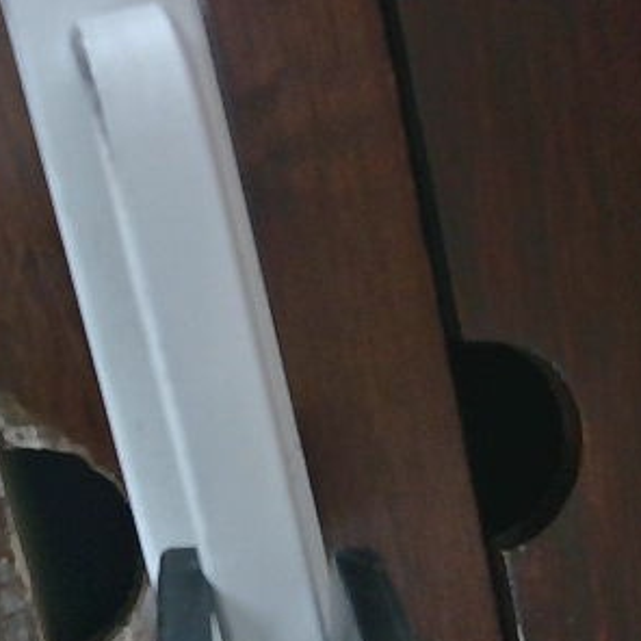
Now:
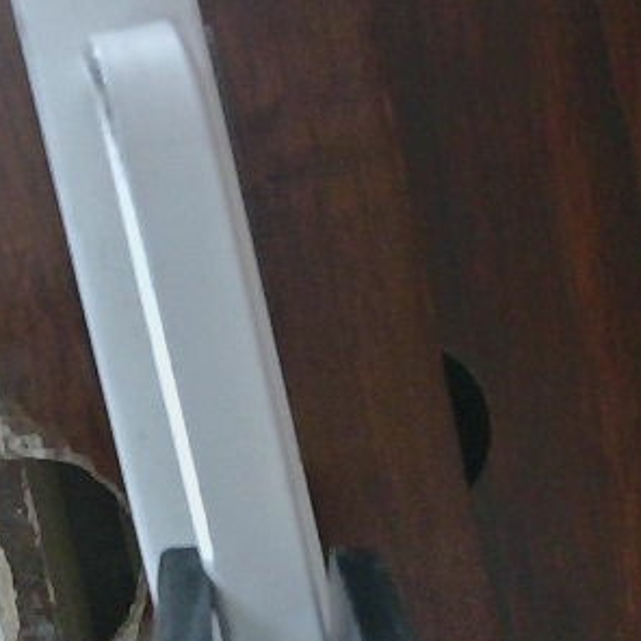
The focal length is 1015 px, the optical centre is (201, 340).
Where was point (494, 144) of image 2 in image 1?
[599, 86]
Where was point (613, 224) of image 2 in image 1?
out of view
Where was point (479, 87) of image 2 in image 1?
[582, 13]
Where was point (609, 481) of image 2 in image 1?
out of view
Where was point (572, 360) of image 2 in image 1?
out of view
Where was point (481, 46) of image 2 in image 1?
out of view
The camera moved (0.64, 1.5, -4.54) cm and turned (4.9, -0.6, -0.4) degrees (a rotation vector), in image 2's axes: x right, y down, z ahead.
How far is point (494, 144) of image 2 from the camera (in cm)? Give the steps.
In image 1: (599, 86)
Lens distortion: small
With the camera's turn undone = (599, 86) rotated by (-4.9, 0.6, 0.4) degrees = (606, 178)
Disparity in x = 606 - 494 = 112 px
Pixels from centre = 606 - 201 = 405 px
Depth = (focal length * move right - pixels from centre * move ahead) / disparity = (1015 * 0.64 - 405 * (-4.54)) / 112 = (649.6 - (-1838.7)) / 112 = 2488.3 / 112 = 22.2 cm
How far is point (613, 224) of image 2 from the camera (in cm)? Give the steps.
In image 1: out of view, so can't triangulate
Depth by eye ≈ 22.7 cm
